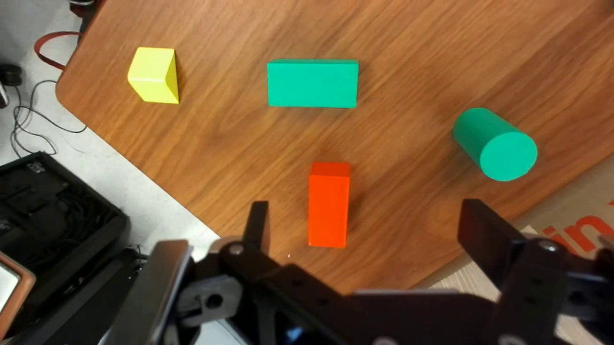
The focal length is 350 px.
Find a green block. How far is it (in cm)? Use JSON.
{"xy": [312, 84], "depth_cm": 24.3}
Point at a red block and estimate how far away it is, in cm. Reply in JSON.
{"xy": [328, 209], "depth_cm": 27.1}
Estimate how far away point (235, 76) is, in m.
0.28
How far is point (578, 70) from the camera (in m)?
0.25
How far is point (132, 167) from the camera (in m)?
1.20
